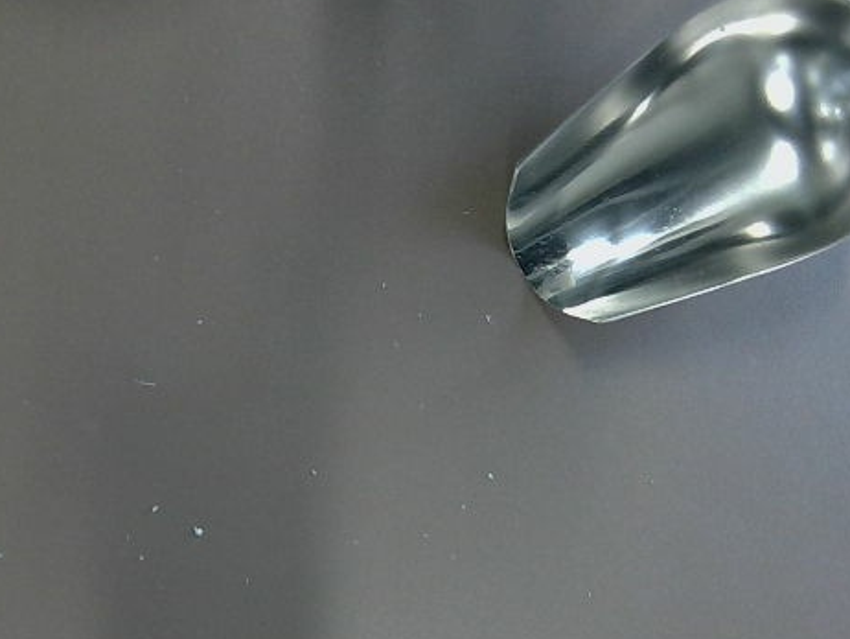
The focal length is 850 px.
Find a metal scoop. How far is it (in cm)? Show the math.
Position in the image: (712, 146)
Endpoints: (707, 7), (827, 248)
Apparent size = √((827 − 707)² + (248 − 7)²) = 269 px
True size ≈ 9.8 cm
Distance = focal length × true size ÷ apparent size = 850 × 9.8 ÷ 269 = 31.0 cm
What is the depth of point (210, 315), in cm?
34.0
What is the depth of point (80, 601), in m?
0.34
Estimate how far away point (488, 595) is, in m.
0.34
